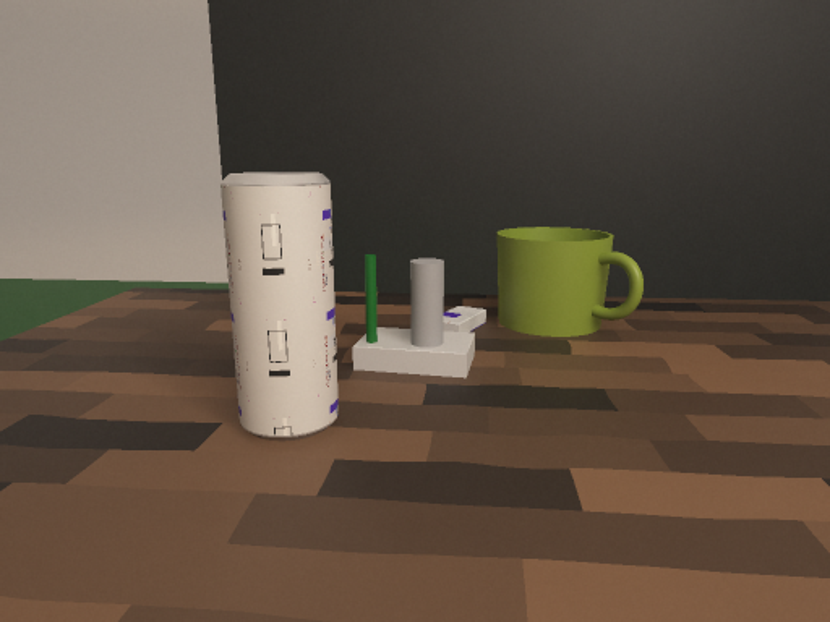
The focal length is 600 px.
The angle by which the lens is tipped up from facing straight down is 75°.
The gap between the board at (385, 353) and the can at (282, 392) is 61 mm.
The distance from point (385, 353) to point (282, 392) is 116 mm.
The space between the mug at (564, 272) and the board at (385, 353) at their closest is 71 mm.
